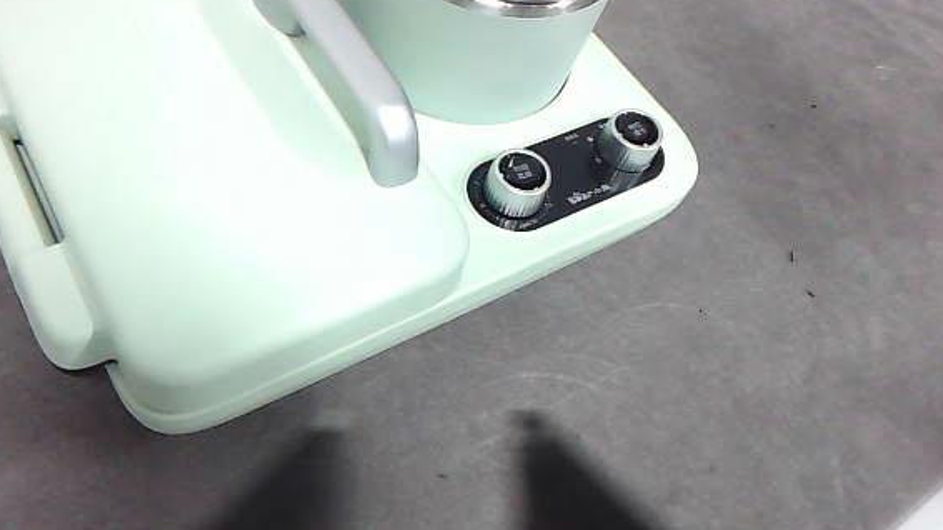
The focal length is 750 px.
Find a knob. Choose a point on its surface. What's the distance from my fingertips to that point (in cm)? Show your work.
Where the fingertips would meet: at (435, 437), depth ≈ 12.3 cm
Knob: at (518, 175), depth ≈ 40.3 cm
Forward = object depth - fingertip depth = 40.3 - 12.3 = 28.0 cm
Right of the fingertips ≈ 4.7 cm
Down from the fingertips ≈ -7.2 cm
Distance = √(forward² + right² + down²) = √(28.0² + 4.7² + (-7.2)²) = 29.3 cm
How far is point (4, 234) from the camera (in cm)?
33.2
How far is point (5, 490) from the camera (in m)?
0.342
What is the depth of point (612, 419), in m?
0.417
